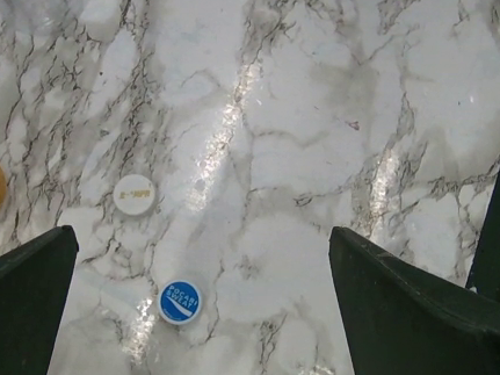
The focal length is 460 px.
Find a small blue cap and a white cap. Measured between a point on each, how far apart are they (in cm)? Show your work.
Small blue cap: pixel (179, 302), depth ≈ 28.9 cm
White cap: pixel (136, 189), depth ≈ 31.0 cm
Offset in the image plane ≈ 7.8 cm
Depth offset = 31.0 - 28.9 = 2.1 cm
Straight-line distance = √(offset in the image plane² + depth offset²) = √(7.8² + 2.1²) = 8.1 cm
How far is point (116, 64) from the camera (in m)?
0.34
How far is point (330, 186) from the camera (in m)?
0.32
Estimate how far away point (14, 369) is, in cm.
10.7
